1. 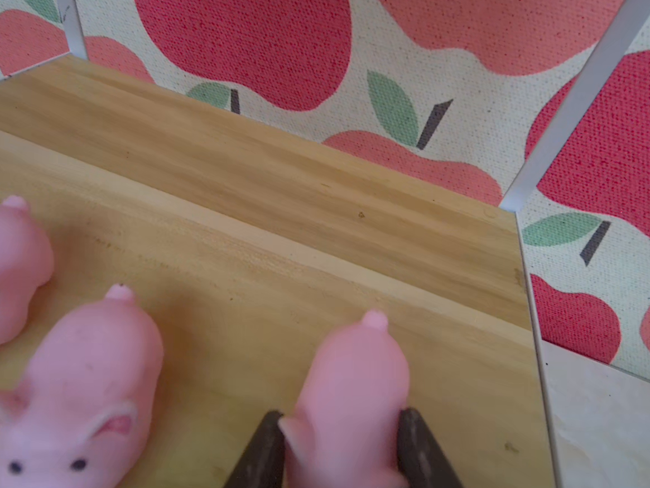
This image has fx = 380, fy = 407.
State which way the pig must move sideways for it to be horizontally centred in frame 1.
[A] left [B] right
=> B
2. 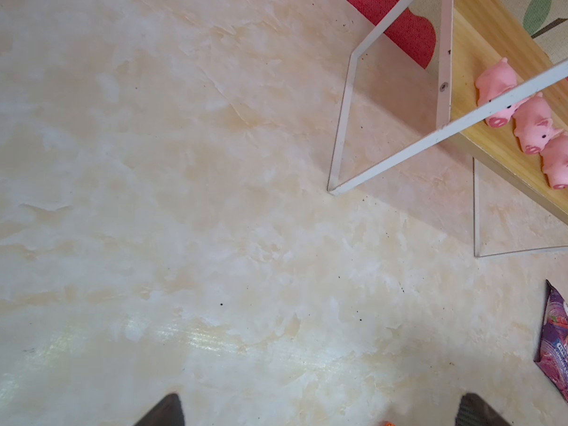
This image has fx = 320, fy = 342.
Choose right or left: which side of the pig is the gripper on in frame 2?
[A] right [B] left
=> B
